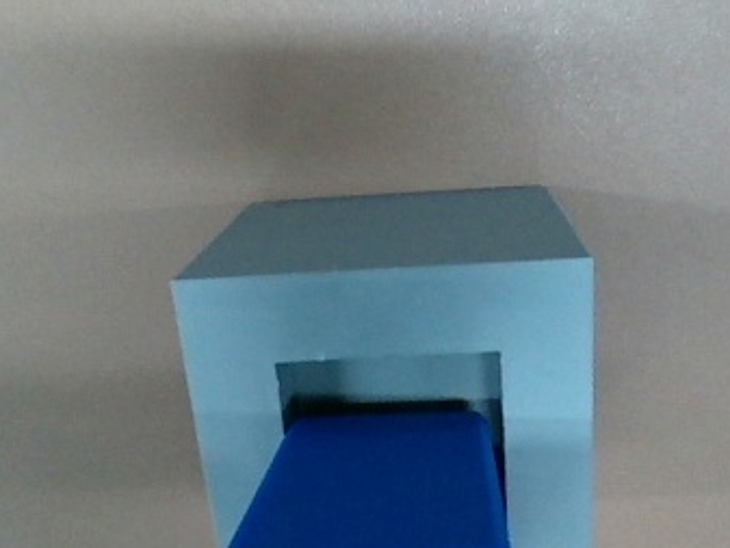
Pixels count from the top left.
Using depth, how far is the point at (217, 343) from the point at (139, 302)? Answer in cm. Roughly 9.2 cm in a straight line.
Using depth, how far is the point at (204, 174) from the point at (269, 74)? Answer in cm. Roughly 3.5 cm in a straight line.
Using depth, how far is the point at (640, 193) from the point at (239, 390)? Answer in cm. Roughly 13.5 cm in a straight line.
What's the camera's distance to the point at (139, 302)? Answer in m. Looks like 0.267 m.
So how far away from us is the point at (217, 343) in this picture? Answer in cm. 18.4 cm or so.
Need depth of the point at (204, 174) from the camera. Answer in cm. Looks like 25.6 cm.
